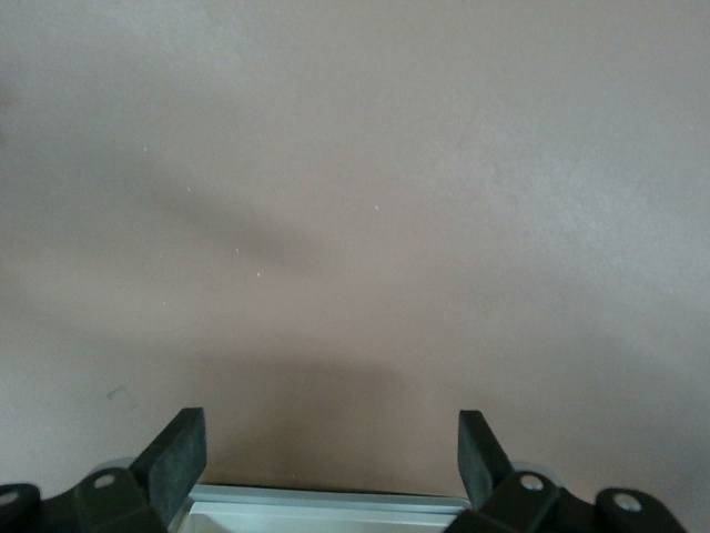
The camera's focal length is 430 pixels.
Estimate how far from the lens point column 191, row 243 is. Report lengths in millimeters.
345 mm

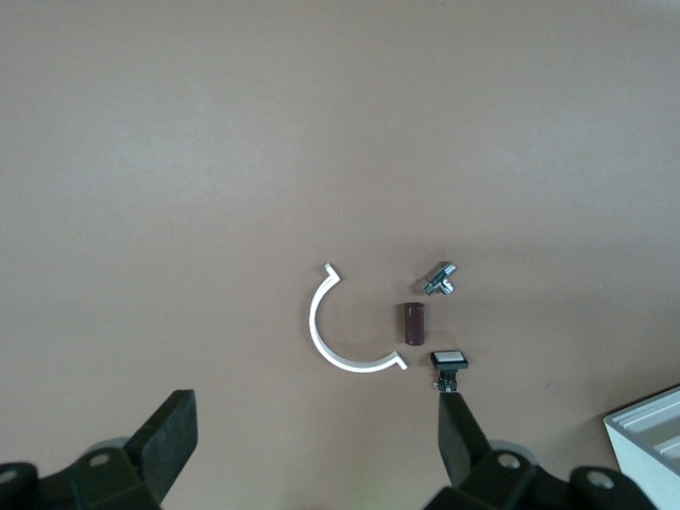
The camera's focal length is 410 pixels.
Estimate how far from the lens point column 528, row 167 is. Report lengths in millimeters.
614 mm

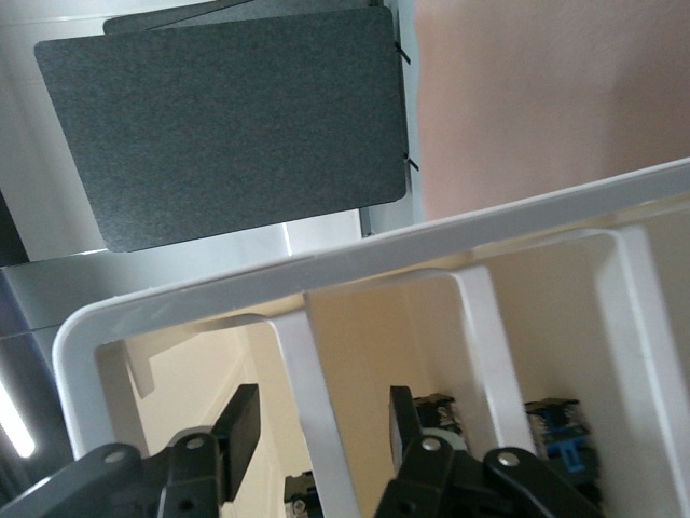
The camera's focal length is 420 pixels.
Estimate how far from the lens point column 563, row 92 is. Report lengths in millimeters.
309 mm

